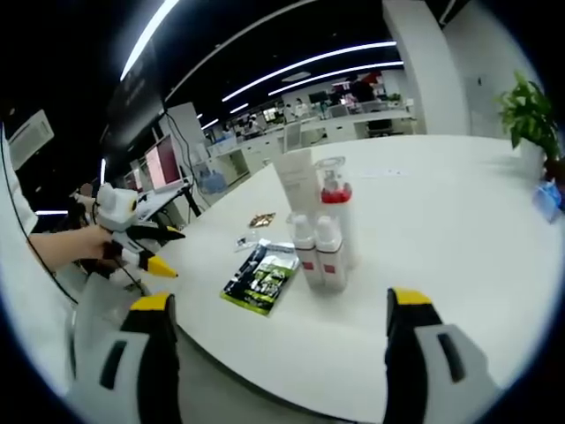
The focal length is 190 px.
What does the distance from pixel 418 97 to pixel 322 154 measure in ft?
7.05

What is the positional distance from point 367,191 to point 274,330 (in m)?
0.40

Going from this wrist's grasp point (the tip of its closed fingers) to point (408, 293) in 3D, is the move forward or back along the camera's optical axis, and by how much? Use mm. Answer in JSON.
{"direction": "back", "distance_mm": 48}

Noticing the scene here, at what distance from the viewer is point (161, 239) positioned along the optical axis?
31.2 centimetres

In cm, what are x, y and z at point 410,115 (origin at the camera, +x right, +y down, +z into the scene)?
(169.3, -124.6, 172.1)

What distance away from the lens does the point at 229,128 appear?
5.03 meters

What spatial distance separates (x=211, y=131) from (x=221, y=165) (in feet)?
7.17

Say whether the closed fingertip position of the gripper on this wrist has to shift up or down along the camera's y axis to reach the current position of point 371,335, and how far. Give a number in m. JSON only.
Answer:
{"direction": "down", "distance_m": 0.090}

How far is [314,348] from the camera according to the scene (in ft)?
0.57

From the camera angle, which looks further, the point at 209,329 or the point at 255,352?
the point at 209,329

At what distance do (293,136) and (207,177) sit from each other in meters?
2.37

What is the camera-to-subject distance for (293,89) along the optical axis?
182.10 inches

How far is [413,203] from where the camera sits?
33.5 centimetres

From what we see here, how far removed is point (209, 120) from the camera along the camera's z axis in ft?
16.10

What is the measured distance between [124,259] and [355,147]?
0.99 meters

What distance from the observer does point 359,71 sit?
12.376 ft

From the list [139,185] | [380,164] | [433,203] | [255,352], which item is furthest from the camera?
[139,185]

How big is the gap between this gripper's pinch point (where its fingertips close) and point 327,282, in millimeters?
126

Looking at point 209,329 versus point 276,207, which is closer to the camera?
point 209,329

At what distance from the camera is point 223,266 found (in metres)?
0.38

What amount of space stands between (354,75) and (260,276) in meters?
5.73

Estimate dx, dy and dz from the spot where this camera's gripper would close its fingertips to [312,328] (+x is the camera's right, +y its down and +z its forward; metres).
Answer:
(0.029, 0.094, 0.073)

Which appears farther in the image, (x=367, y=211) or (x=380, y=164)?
(x=380, y=164)

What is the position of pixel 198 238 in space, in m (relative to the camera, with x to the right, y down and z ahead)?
(-0.260, 0.085, 0.541)

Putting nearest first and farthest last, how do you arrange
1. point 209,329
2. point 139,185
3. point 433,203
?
point 209,329, point 433,203, point 139,185

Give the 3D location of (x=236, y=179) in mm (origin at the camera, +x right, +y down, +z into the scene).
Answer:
(-971, -686, 3935)

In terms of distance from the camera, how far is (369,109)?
118.48 inches
